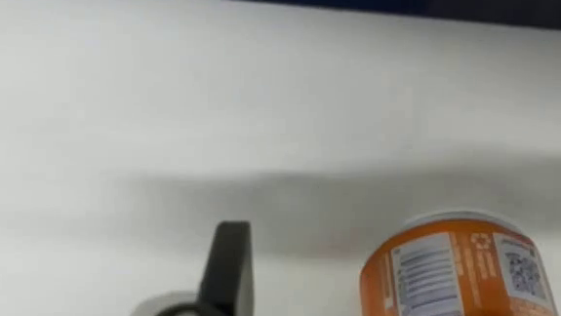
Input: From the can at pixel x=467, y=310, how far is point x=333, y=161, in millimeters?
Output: 57 millimeters
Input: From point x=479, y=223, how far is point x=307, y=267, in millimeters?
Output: 56 millimeters
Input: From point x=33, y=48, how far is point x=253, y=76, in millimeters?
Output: 51 millimeters
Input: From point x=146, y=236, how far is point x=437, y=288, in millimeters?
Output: 88 millimeters
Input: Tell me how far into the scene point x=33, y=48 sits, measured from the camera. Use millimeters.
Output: 168 millimeters
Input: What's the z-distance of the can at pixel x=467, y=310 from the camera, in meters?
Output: 0.198 meters
